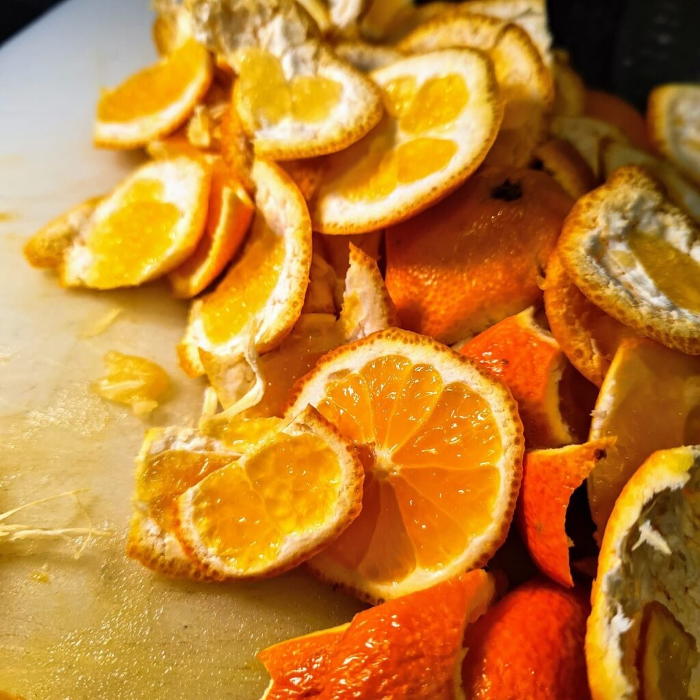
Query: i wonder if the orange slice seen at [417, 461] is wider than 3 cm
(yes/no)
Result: yes
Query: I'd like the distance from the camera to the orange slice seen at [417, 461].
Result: ~24.6 cm
